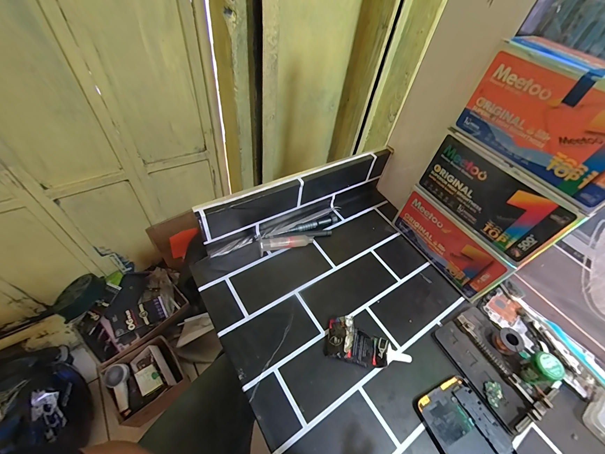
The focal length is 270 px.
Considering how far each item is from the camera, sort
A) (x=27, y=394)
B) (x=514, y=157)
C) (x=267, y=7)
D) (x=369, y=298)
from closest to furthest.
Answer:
(x=514, y=157), (x=369, y=298), (x=267, y=7), (x=27, y=394)

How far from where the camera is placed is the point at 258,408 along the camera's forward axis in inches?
11.66

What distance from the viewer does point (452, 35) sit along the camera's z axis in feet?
1.15

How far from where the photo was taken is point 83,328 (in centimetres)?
88.9

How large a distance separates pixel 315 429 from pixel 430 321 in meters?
0.21

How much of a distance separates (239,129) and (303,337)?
0.62 m

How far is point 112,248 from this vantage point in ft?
3.20

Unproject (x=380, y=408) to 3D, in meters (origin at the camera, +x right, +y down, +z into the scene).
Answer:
(0.091, 0.210, 0.310)

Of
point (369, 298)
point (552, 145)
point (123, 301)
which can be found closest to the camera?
point (552, 145)

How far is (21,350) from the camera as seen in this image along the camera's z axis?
92.5cm

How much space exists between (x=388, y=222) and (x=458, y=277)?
145mm

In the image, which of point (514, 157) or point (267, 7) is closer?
point (514, 157)

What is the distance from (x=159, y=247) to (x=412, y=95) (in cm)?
99.6

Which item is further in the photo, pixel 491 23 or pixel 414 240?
pixel 414 240

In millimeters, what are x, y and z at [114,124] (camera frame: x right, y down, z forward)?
(-518, -281, 738)

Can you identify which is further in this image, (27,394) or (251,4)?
(27,394)

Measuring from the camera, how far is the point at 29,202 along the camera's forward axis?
27.98 inches

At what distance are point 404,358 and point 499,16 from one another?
414 millimetres

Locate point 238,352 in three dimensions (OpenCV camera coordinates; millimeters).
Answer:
(-78, 153, 327)

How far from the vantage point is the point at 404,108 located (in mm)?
438

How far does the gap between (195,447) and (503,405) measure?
0.51 meters

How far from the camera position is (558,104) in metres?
0.26

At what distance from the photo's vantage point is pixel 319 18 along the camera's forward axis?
676 mm
